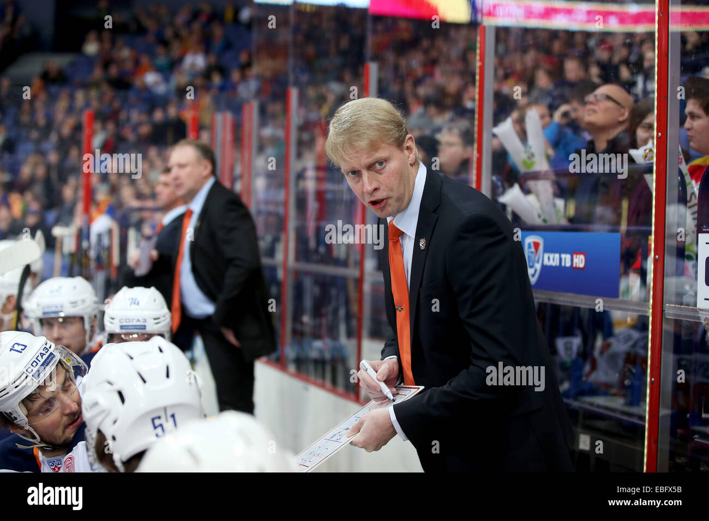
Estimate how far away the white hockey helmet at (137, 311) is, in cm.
291.2
